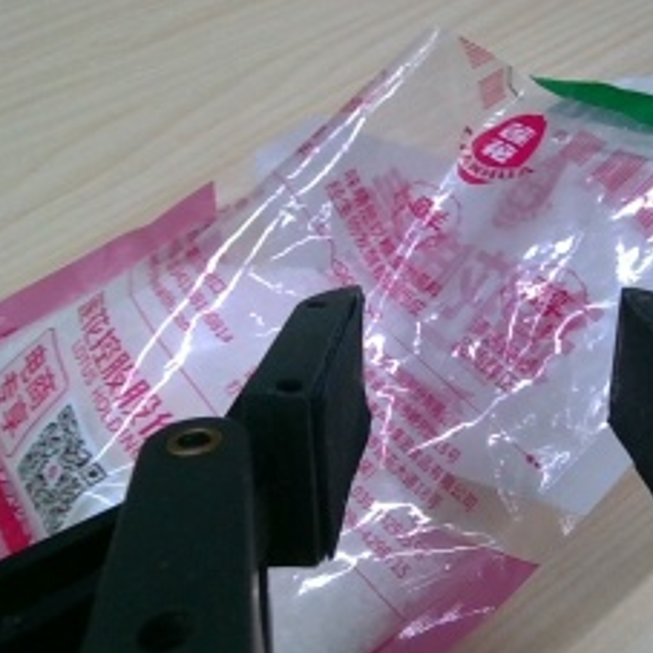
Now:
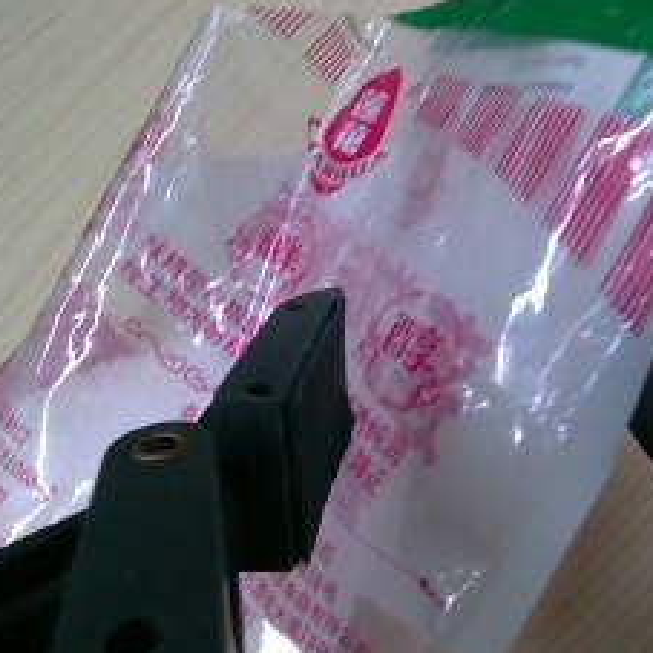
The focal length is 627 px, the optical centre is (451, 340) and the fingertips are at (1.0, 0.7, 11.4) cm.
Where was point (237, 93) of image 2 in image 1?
[430, 91]
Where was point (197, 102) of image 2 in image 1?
[405, 86]
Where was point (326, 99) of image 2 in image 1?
[478, 118]
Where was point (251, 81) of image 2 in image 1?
[441, 87]
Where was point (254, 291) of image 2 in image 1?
[404, 237]
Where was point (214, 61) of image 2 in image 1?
[425, 63]
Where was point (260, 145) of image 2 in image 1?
[428, 132]
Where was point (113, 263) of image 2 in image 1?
[319, 178]
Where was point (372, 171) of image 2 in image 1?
[519, 178]
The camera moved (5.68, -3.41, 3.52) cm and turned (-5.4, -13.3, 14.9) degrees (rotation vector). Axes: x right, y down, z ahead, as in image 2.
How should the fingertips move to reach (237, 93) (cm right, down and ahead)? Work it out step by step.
Same point in image 1: (430, 91)
Lens distortion: small
Without the rotation = (430, 91) rotated by (5.4, 13.3, -14.9) degrees = (502, 13)
Disparity in x = 502 - 237 = 265 px
Pixels from centre = 502 - 451 = 51 px
Depth = (focal length * move right - pixels from centre * move ahead) / disparity = (627 * 5.68 - 51 * 3.52) / 265 = (3561.36 - 179.52) / 265 = 3381.84 / 265 = 12.8 cm
Right of the camera = (x - centre x) * depth / focal length = (237 - 451) * 12.8 / 627 = -4.4 cm
Down from the camera = (y - centre y) * depth / focal length = (93 - 340) * 12.8 / 627 = -5.0 cm
Offset = (right, down, depth) - fingertips = (-4.4, -5.0, 12.8) - (1.0, 0.7, 11.4) = (-5.4, -5.7, 1.4) cm
Between the fingers? no
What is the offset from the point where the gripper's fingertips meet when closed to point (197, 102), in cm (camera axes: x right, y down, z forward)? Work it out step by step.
Same point in image 1: (405, 86)
Lens distortion: small
Without the rotation = (405, 86) rotated by (5.4, 13.3, -14.9) degrees = (476, 18)
Disparity in x = 476 - 197 = 279 px
Pixels from centre = 476 - 451 = 25 px
Depth = (focal length * move right - pixels from centre * move ahead) / disparity = (627 * 5.68 - 25 * 3.52) / 279 = (3561.36 - 88) / 279 = 3473.36 / 279 = 12.4 cm
Right of the camera = (x - centre x) * depth / focal length = (197 - 451) * 12.4 / 627 = -5.0 cm
Down from the camera = (y - centre y) * depth / focal length = (102 - 340) * 12.4 / 627 = -4.7 cm
Offset = (right, down, depth) - fingertips = (-5.0, -4.7, 12.4) - (1.0, 0.7, 11.4) = (-6.0, -5.4, 1.0) cm
Between the fingers? no
